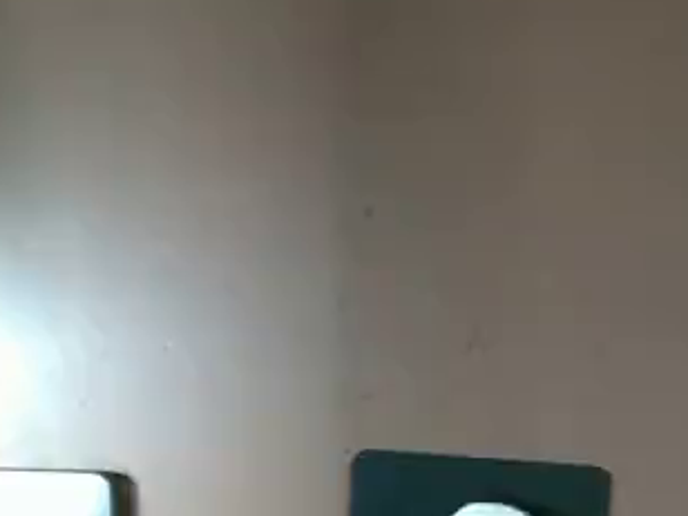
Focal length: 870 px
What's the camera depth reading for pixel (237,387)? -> 21.9 inches.
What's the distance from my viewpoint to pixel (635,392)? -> 19.9 inches.
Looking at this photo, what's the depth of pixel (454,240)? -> 20.7 inches.
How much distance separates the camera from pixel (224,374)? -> 22.0 inches.
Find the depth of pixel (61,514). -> 22.7 inches.
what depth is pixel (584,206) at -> 20.1 inches.
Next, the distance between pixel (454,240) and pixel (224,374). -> 6.6 inches.
